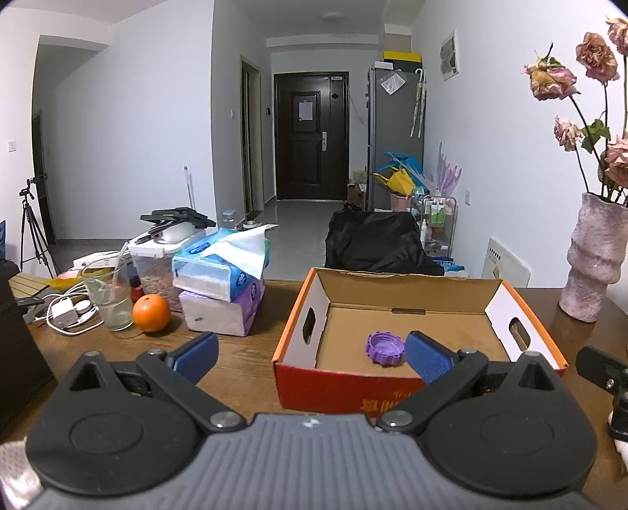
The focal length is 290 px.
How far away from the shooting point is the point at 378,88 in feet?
8.16

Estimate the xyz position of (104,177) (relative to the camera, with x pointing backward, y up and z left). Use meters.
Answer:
(-2.551, 0.934, 2.293)

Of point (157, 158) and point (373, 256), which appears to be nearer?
point (373, 256)

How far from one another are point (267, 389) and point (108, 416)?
0.982 feet

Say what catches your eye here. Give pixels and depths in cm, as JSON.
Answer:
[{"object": "desk", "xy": [243, 357], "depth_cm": 37.6}, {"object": "purple cap", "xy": [386, 348], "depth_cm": 37.0}]

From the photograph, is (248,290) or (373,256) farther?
(373,256)

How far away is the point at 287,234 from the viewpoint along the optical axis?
10.453ft

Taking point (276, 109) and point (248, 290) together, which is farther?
point (276, 109)

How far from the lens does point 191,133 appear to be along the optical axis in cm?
237.5

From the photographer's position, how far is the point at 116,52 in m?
2.00

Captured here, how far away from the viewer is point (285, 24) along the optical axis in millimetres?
3101

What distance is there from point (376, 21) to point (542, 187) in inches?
138.10

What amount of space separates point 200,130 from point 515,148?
2462 millimetres

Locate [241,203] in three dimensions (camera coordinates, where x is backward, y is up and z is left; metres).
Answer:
(-3.420, 0.701, 0.855)

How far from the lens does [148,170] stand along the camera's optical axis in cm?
251.3

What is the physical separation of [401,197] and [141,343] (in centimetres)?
246.3

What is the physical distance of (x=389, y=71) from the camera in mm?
2393

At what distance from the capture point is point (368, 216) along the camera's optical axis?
1536mm
